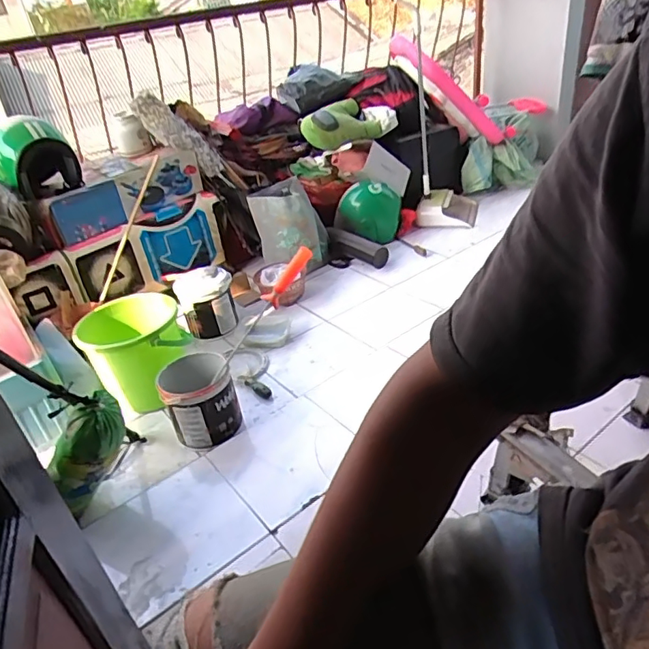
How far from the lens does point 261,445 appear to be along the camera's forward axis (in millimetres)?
1242

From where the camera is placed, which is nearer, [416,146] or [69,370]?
[69,370]

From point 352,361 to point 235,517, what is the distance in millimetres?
554

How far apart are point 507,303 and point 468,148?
2.379 metres

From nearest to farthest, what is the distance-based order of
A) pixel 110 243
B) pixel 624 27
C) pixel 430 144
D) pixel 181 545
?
pixel 624 27 → pixel 181 545 → pixel 110 243 → pixel 430 144

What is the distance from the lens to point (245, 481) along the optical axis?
3.785ft

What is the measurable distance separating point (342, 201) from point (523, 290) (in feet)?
6.067

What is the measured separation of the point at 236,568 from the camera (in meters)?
0.979

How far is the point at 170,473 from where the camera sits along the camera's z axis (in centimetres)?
125.5

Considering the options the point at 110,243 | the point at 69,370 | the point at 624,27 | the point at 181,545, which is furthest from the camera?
the point at 110,243

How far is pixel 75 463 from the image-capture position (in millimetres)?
1042

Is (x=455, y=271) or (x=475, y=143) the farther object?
(x=475, y=143)

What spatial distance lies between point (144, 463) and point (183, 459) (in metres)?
0.095

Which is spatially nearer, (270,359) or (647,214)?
(647,214)

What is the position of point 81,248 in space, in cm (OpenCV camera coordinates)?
(-76.4, -23.9, 167.5)

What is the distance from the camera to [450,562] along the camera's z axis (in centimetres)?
35.3

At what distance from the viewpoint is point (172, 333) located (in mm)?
1403

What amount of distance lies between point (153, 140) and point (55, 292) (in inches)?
28.17

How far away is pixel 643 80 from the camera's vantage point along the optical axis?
0.214 m

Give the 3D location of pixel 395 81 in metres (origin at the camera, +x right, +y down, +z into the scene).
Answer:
(0.318, -1.085, 2.379)

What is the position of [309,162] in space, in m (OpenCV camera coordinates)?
(-0.059, -0.653, 2.149)

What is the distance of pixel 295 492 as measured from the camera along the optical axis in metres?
1.103

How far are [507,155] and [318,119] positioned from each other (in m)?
0.896
